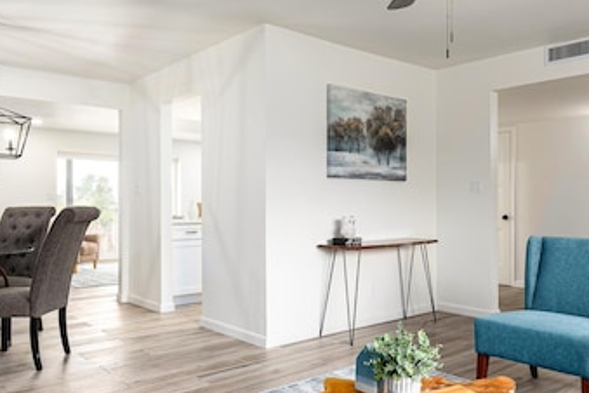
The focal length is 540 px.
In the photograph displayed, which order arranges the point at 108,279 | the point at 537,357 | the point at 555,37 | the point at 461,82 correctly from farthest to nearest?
the point at 108,279 → the point at 461,82 → the point at 555,37 → the point at 537,357

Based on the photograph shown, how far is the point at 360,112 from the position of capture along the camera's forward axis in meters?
4.88

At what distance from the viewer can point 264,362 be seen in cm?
373

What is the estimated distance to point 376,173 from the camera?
5004 millimetres

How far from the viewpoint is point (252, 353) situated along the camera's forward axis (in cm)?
395

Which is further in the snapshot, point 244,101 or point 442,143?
point 442,143

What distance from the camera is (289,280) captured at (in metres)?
4.30

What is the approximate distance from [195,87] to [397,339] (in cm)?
374

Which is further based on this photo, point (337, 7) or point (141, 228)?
point (141, 228)

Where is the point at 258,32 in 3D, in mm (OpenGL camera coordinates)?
(-286, 1289, -4253)

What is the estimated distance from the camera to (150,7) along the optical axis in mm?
3825

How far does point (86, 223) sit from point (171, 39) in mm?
1727

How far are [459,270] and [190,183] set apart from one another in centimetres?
670

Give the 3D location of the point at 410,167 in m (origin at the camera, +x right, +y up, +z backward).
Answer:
(1.16, 0.28, -5.37)

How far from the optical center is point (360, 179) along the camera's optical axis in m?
4.89

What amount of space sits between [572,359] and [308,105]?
2.71 m

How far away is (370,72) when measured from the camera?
4999 millimetres

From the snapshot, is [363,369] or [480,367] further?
[480,367]

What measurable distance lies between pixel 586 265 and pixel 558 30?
85.1 inches

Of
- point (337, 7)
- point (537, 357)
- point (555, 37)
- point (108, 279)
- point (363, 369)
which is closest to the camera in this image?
point (363, 369)

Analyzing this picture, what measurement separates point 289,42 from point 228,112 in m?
0.77

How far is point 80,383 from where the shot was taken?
130 inches

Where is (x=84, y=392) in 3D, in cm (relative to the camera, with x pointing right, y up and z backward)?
(-123, -115, -315)
